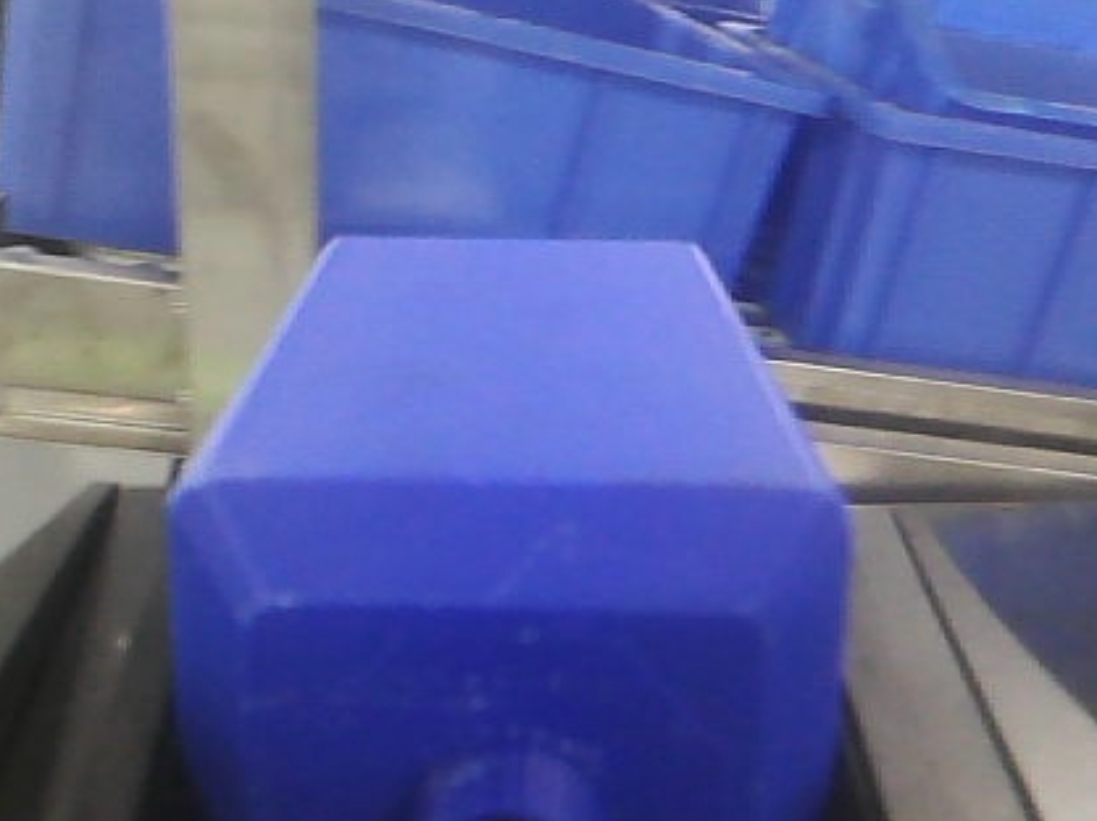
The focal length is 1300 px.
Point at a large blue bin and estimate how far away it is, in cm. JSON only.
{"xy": [501, 101], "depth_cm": 73.2}
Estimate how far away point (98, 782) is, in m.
0.080
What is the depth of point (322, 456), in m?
0.085
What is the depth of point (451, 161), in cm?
73.9
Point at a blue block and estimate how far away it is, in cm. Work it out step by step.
Position in the image: (511, 548)
Edges: (174, 618), (843, 618)
Apparent size = 843 - 174 = 669 px
True size ~ 4.3 cm
Depth = focal length * true size / apparent size = 1300 * 4.3 / 669 = 8.4 cm
